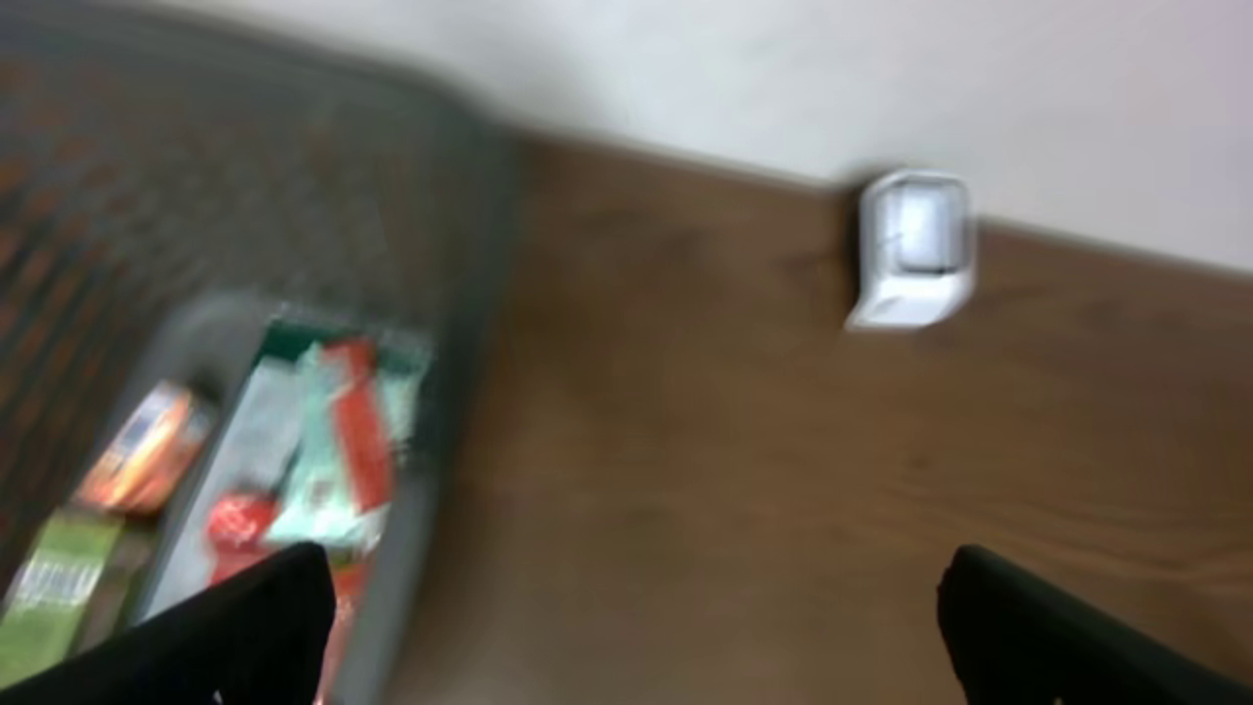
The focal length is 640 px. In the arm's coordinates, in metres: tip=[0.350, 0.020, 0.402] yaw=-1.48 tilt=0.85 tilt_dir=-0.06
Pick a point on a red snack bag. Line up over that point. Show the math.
Red snack bag: pixel (349, 355)
Spot straight below the gripper: (533, 600)
Gap right in the image ≈ -0.144 m
Gap up in the image ≈ 0.164 m
Image right, in the arm's axes = (cos(yaw), sin(yaw)) = (cos(-1.48), sin(-1.48)) = (0.091, -0.996)
Image up, in the arm's axes = (-sin(yaw), cos(yaw)) = (0.996, 0.091)
Move = gap right × image right + gap up × image up = -0.144 × (0.091, -0.996) + 0.164 × (0.996, 0.091) = (0.150, 0.158) m
Goal = tip + move = (0.350, 0.020) + (0.150, 0.158) = (0.500, 0.178) m
Distance to move = √(0.150² + 0.158²) = 0.218 m
Already lined up (within 0.02 m)? 0.218 ≥ 0.02, so no
